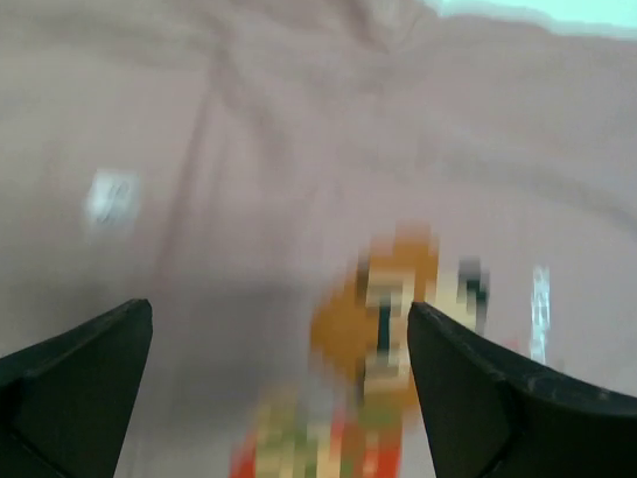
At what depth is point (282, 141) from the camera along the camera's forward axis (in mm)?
225

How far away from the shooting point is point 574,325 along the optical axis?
29.1 cm

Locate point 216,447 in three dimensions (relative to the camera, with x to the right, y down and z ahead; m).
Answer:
(-0.052, 0.106, 0.225)

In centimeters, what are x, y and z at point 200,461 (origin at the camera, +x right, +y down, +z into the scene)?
(-6.0, 11.3, 22.3)

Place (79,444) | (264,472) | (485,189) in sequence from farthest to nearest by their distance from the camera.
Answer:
(485,189) > (264,472) > (79,444)

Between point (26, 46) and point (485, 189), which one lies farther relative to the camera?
point (485, 189)

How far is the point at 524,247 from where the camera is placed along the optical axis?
0.900 feet

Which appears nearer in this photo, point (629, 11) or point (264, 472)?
point (264, 472)

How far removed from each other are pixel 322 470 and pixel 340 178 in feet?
0.517

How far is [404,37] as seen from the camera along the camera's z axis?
0.240 meters

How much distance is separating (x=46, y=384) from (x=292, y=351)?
0.158 m

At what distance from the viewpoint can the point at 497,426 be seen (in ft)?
0.270

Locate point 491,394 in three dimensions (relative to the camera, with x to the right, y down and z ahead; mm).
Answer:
(32, 29, 85)

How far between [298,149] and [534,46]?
150 mm

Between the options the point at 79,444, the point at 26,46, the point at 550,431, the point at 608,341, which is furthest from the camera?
the point at 608,341

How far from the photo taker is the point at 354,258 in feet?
0.790

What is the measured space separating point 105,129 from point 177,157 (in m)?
0.033

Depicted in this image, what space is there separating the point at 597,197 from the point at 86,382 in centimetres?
29.8

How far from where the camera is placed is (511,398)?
0.077 metres

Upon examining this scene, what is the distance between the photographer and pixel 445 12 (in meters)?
0.247

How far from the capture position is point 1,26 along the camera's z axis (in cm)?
18.4

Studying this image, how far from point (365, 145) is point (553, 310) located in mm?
158

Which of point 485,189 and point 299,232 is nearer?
point 299,232
